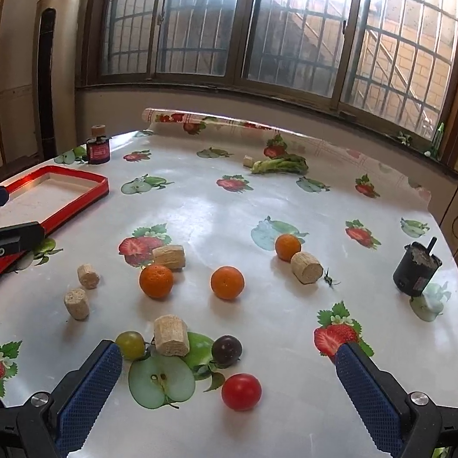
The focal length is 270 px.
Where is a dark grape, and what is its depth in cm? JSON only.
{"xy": [226, 350], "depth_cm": 22.3}
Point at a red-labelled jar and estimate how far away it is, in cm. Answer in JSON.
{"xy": [98, 148], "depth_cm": 52.6}
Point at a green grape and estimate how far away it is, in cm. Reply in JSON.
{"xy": [130, 344], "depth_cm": 21.2}
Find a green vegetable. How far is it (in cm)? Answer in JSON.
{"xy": [279, 166], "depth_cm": 59.6}
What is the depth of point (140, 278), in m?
0.27
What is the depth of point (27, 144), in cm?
164.1
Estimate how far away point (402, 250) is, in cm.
43.1
